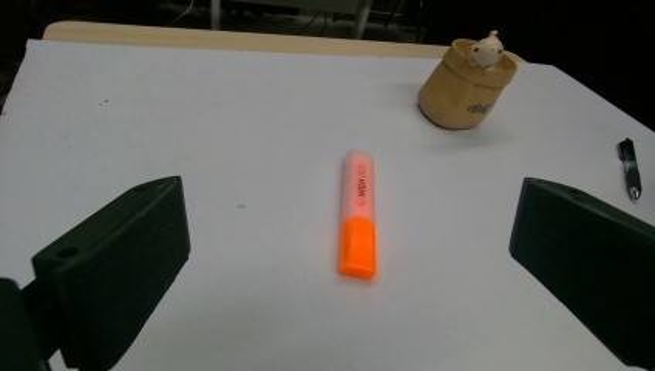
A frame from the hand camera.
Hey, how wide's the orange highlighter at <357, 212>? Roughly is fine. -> It's about 2cm across.
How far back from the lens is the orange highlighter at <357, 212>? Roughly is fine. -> Depth: 25cm.
